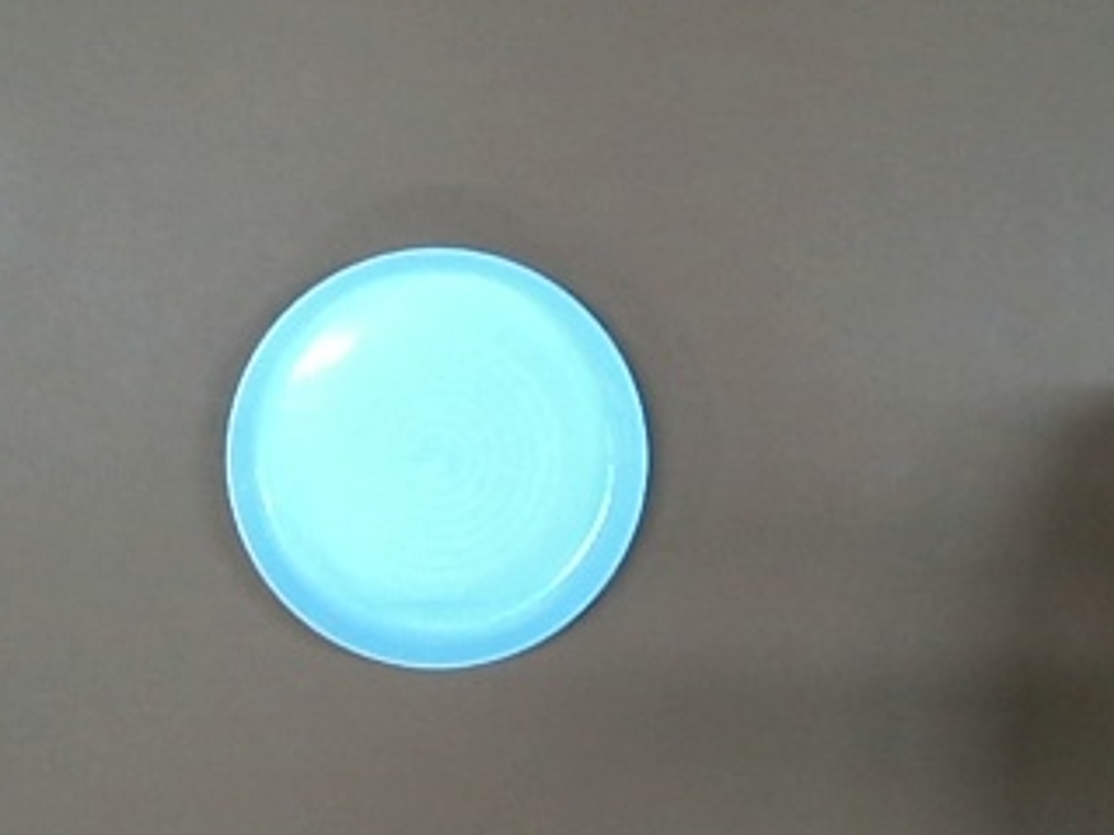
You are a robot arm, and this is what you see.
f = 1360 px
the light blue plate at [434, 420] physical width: 185 millimetres
